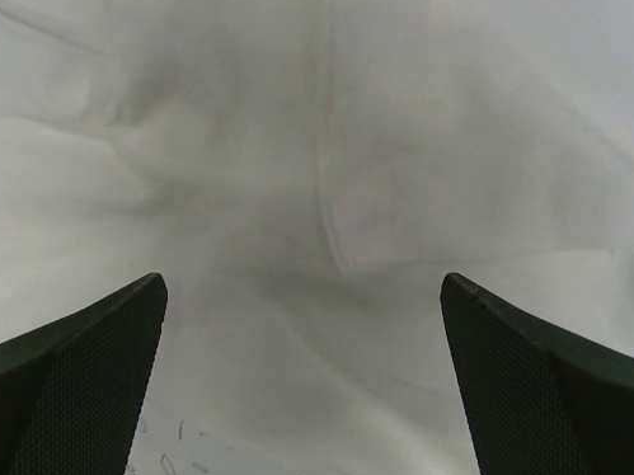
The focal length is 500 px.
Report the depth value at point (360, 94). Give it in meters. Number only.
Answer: 0.16
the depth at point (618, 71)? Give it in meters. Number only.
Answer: 0.15
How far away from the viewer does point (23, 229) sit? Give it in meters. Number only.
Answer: 0.17
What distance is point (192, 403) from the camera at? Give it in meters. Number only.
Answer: 0.20
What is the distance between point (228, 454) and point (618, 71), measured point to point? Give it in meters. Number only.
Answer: 0.20
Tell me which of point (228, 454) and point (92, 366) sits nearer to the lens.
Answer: point (92, 366)
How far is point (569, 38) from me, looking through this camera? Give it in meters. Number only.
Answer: 0.15
